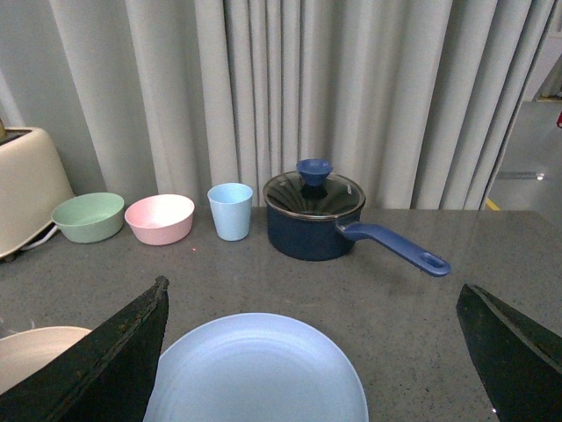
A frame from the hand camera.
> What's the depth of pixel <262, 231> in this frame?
approximately 64.0 cm
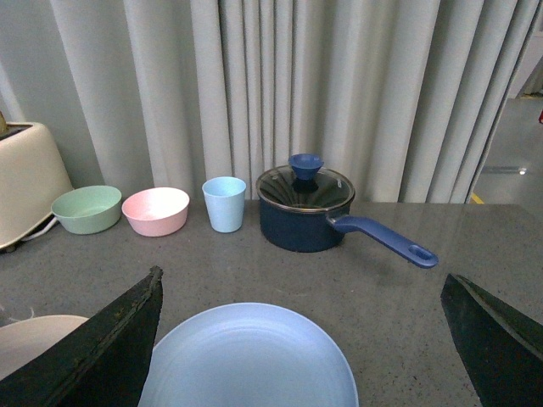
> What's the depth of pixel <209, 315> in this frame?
approximately 41.2 cm
